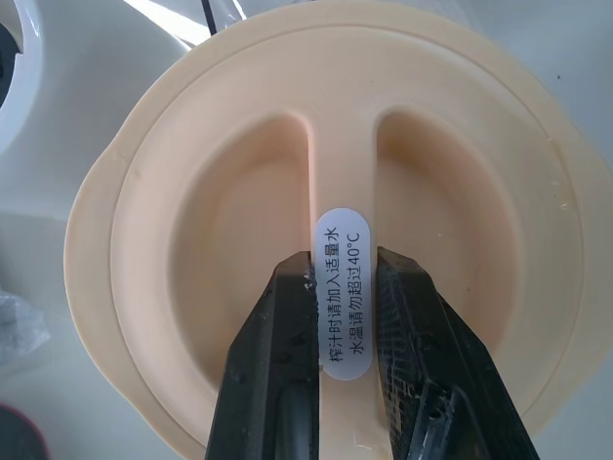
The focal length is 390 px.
<question>Give me the range from the camera to the surface at column 556, row 190. Measure in m. Leave out the unit.</question>
<answer>0.093</answer>
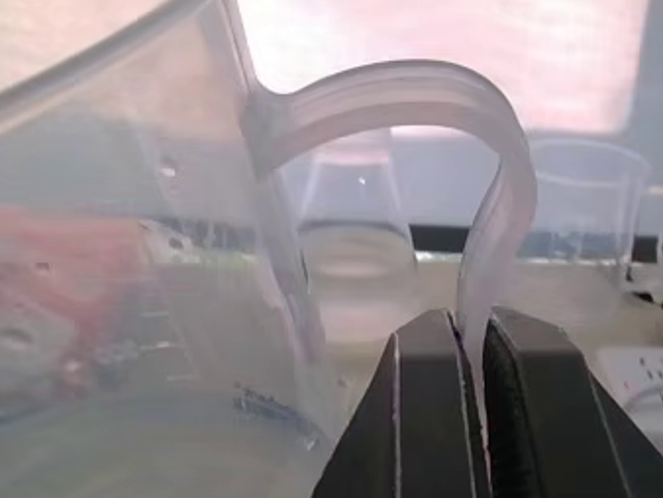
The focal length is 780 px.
<question>Give me the range from the camera to the surface at column 440, row 367. Measure in m. Leave out the unit.</question>
<answer>0.076</answer>
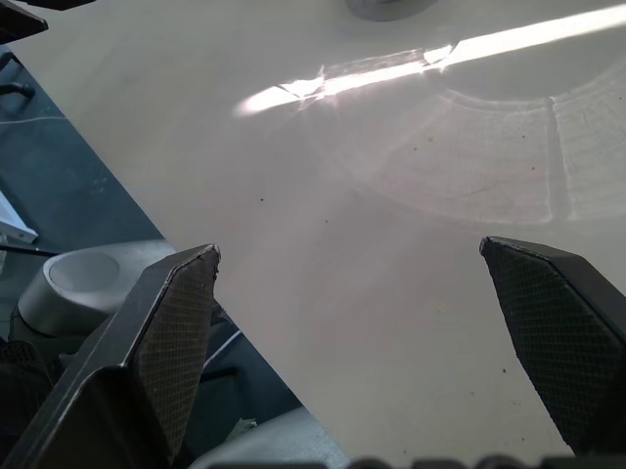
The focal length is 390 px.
<question>Give me the range from the camera to the surface at column 46, row 320. Measure in m. Leave out the unit.</question>
<answer>0.327</answer>
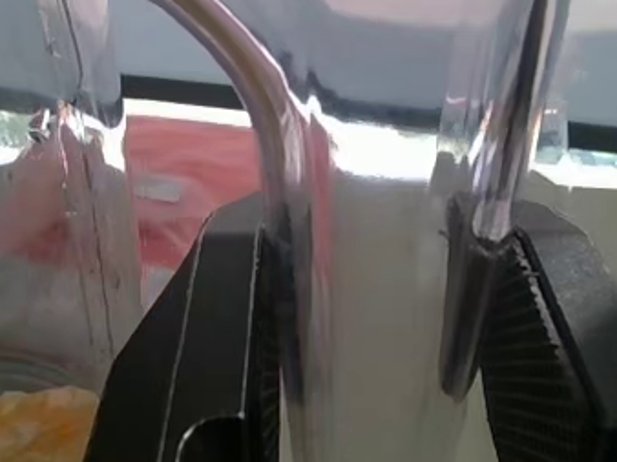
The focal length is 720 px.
<question>Give me the range from the camera to the surface at column 218, row 33. Measure in m. Leave out the unit.</question>
<answer>0.071</answer>
